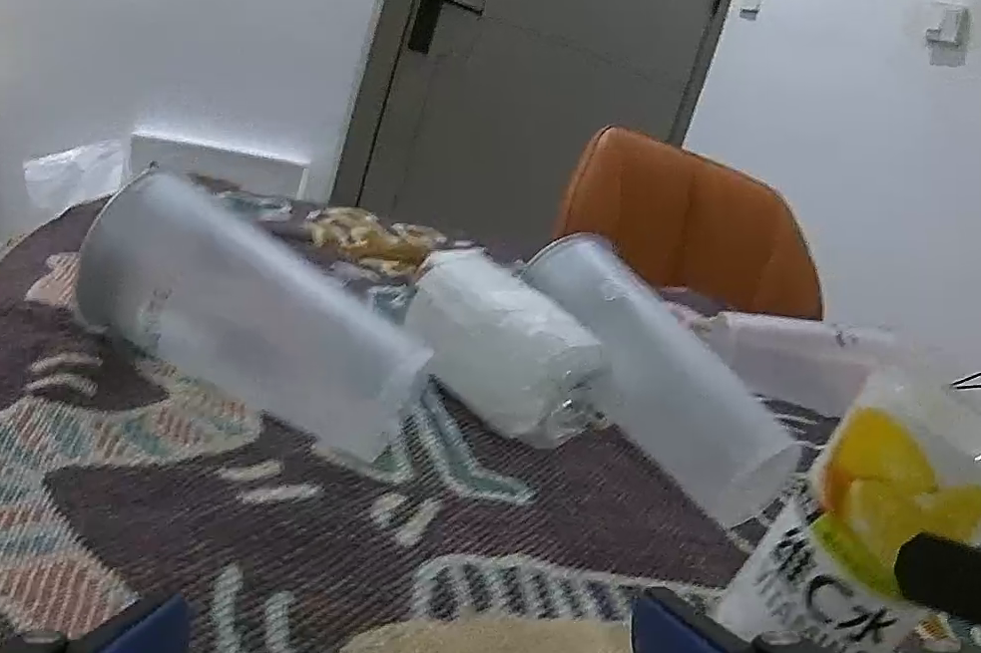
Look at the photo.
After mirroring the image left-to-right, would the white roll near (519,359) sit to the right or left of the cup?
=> Right
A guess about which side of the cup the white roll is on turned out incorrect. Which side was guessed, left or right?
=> Right
